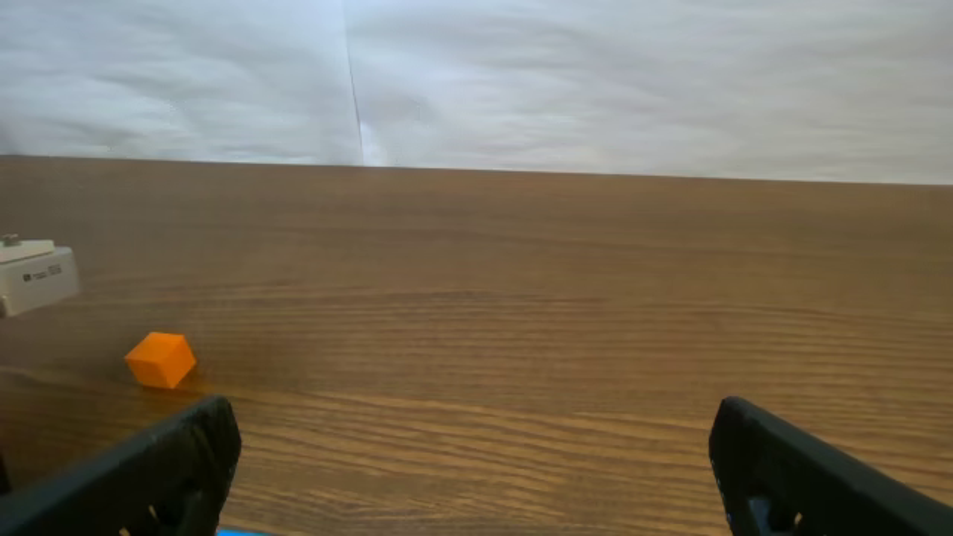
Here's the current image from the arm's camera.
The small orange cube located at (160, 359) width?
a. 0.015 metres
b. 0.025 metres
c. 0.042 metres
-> c
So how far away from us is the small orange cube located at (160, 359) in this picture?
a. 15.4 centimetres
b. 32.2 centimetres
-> b
